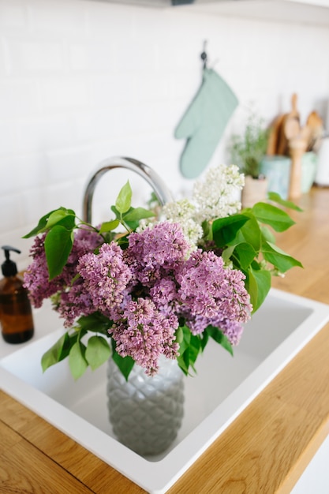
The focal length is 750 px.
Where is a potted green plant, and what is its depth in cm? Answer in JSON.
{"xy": [251, 159], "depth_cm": 224.0}
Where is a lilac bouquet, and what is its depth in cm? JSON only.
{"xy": [157, 275], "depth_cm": 119.6}
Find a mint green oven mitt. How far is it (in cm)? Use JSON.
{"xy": [204, 123], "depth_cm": 210.0}
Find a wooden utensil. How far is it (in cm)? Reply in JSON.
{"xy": [296, 165], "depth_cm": 233.6}
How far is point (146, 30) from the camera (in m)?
1.85
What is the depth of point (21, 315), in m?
1.49
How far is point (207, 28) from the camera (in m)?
2.03
